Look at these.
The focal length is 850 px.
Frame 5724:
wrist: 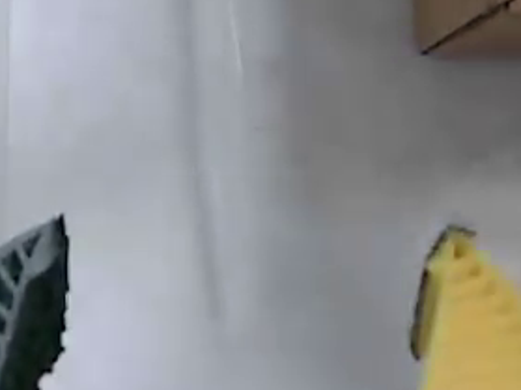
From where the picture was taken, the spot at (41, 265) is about 5 inches away.
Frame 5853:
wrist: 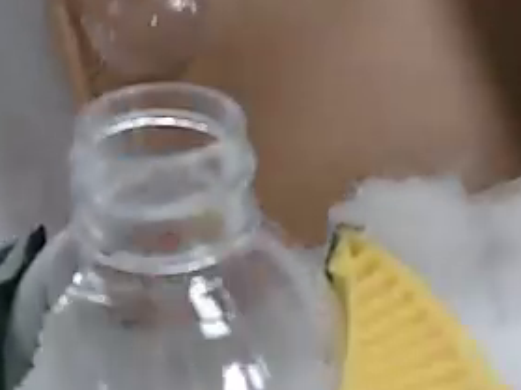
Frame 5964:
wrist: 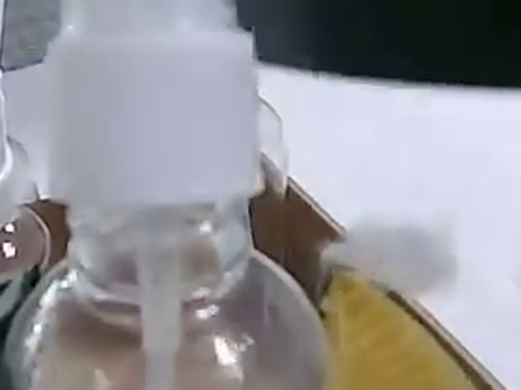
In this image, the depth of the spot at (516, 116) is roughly 17 inches.
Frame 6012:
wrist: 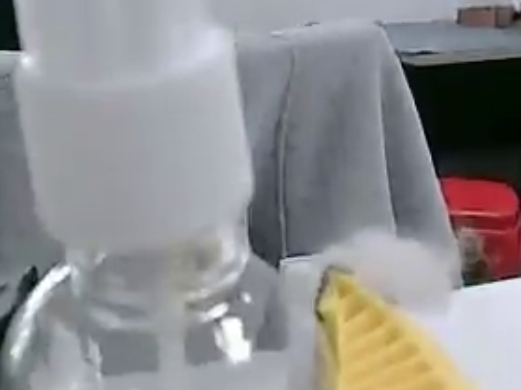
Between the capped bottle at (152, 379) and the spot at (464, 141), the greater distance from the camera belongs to the spot at (464, 141).
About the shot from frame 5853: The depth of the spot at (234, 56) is 10 inches.
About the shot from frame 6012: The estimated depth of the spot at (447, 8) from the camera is 73 inches.
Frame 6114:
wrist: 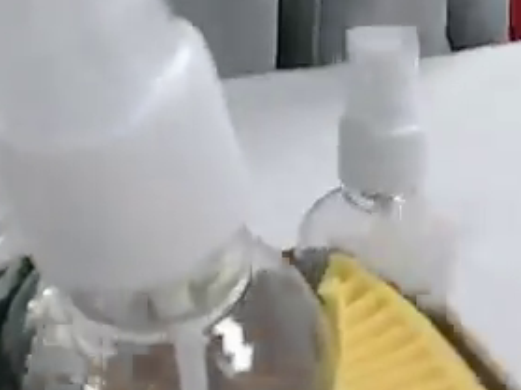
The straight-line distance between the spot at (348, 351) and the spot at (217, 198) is 1 inch.
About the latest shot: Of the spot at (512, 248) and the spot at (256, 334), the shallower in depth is the spot at (256, 334).
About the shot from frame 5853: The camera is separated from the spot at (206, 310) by 5 inches.
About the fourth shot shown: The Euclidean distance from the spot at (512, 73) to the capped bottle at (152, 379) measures 58 inches.
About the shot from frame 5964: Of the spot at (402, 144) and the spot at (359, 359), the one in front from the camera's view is the spot at (359, 359).
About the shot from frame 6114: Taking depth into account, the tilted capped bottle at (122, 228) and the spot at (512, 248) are 11 inches apart.
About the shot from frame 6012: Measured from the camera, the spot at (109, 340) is 5 inches away.
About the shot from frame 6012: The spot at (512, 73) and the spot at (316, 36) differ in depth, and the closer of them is the spot at (316, 36).
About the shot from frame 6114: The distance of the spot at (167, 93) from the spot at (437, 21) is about 16 inches.
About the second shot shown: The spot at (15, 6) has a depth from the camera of 10 inches.
